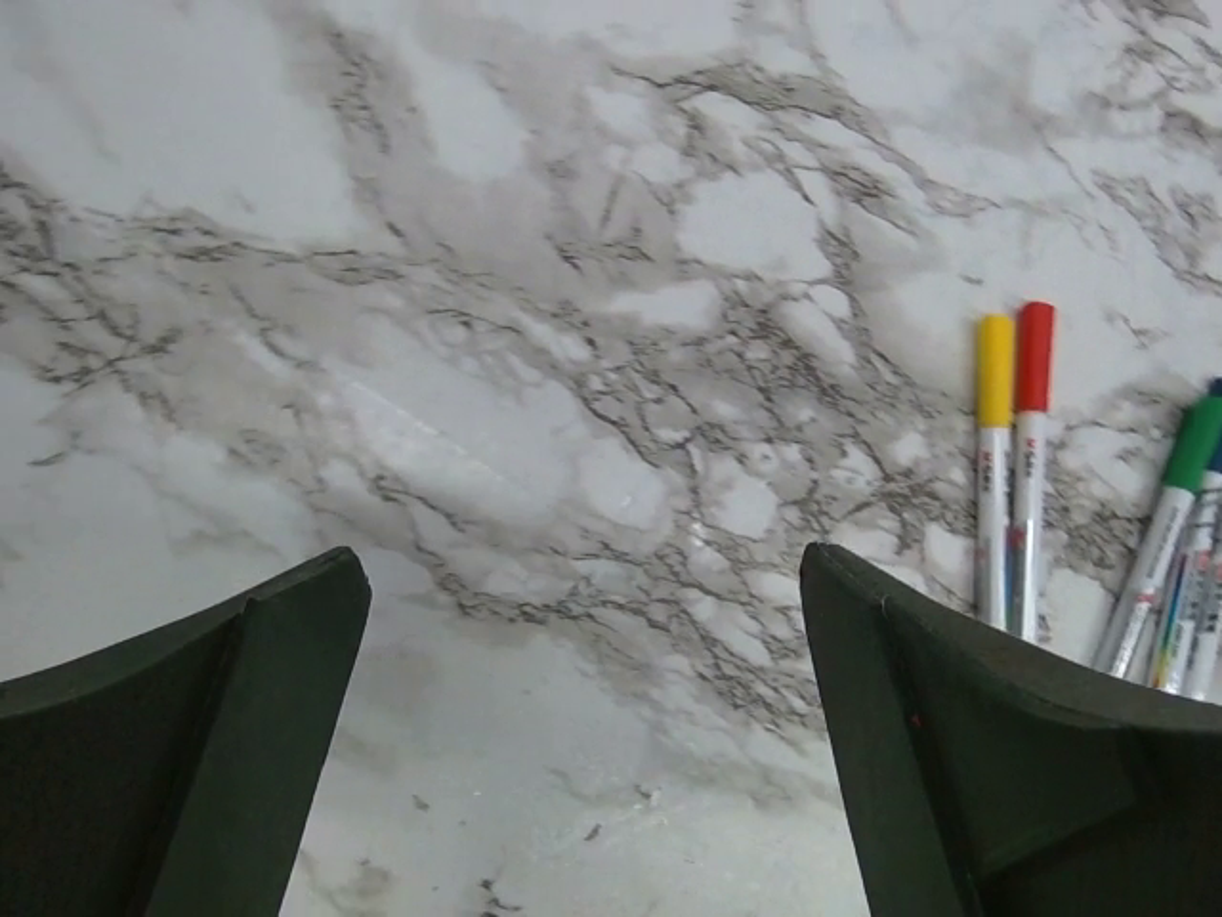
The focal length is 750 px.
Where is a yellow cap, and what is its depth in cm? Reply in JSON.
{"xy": [995, 344], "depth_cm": 27.9}
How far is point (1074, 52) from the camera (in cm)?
30.5
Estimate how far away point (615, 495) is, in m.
0.24
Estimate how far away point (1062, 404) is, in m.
0.29
